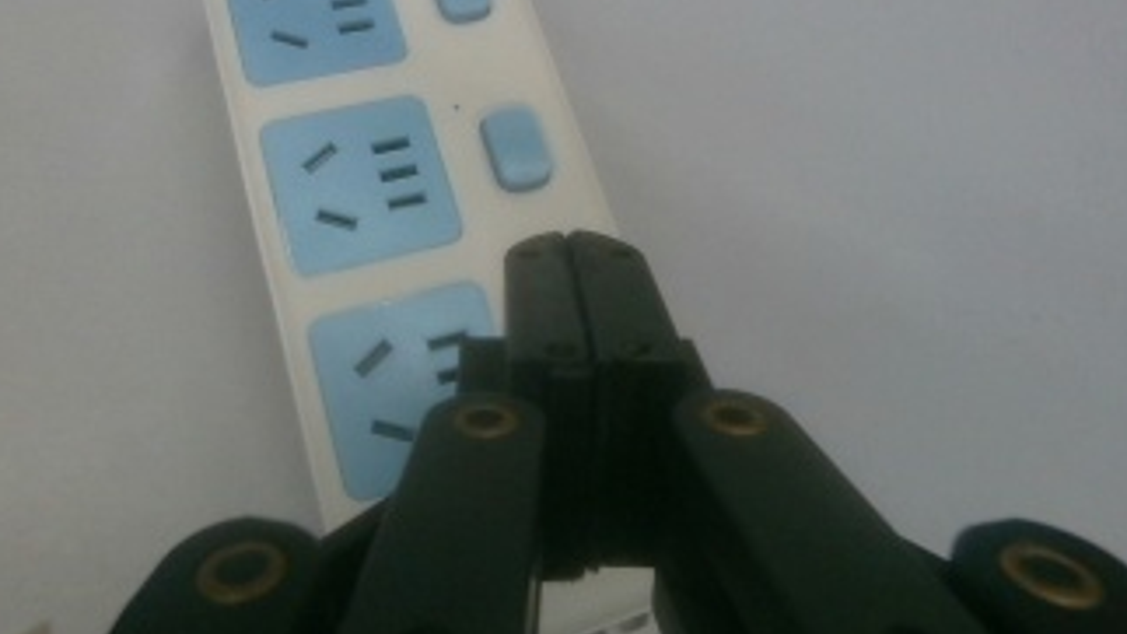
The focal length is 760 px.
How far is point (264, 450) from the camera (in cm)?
15.8
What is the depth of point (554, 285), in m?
0.10
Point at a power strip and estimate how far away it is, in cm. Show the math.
Position in the image: (404, 131)
Opposite edges: (257, 222), (581, 147)
Size in pixels = √((581 - 257)² + (222 - 147)²) = 333 px
Actual size ≈ 6.7 cm
Distance = focal length · actual size / size in pixels = 760 · 6.7 / 333 = 15.3 cm
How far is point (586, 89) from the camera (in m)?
0.20
